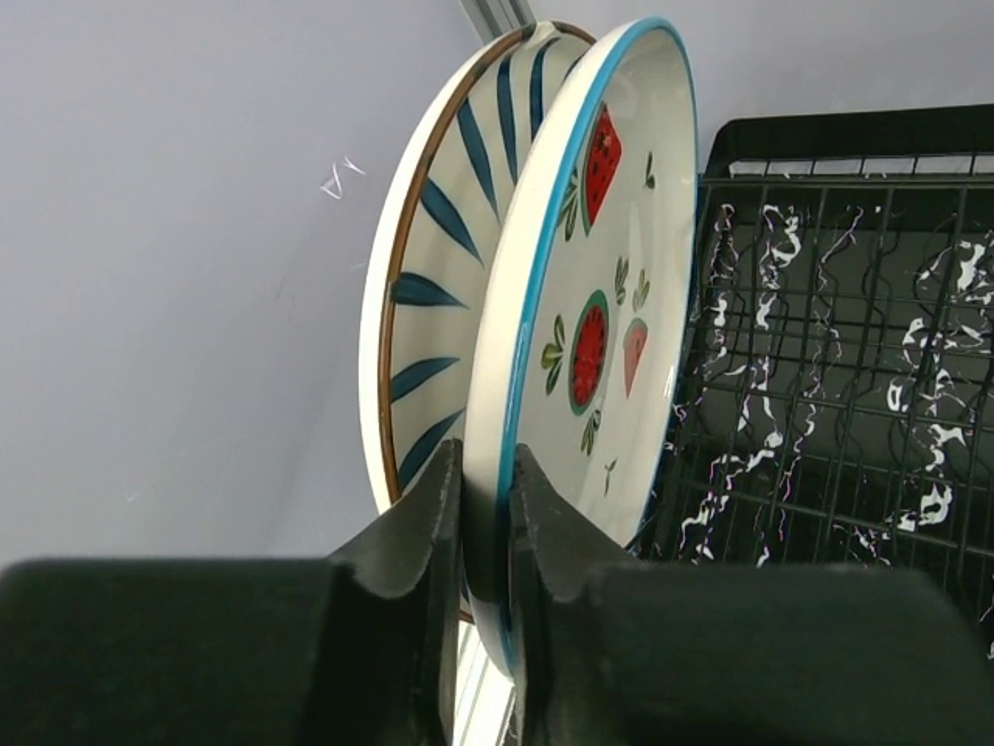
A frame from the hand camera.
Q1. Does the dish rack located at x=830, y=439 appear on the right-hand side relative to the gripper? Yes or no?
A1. yes

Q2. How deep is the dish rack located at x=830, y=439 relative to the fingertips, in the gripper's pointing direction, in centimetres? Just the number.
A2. 17.2

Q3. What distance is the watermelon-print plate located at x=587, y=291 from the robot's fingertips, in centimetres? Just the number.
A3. 7.6

